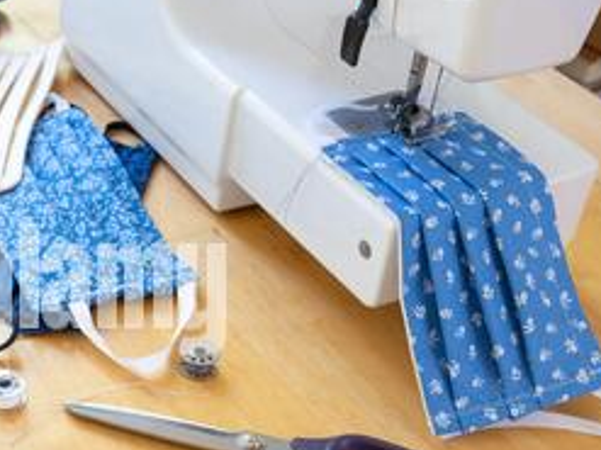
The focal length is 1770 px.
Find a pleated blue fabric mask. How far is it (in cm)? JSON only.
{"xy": [482, 280], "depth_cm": 85.3}
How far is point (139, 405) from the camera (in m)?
0.858
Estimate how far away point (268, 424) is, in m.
0.850
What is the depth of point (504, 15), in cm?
79.6
